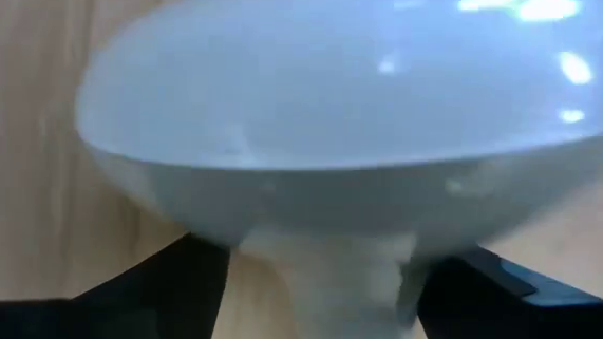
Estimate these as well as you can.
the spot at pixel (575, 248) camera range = 0.14 m.
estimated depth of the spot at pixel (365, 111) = 0.11 m.
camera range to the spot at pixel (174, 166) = 0.10 m.
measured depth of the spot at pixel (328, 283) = 0.10 m.
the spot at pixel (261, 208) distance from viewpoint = 0.11 m.
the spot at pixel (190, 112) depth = 0.10 m.
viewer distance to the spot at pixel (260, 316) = 0.12 m.
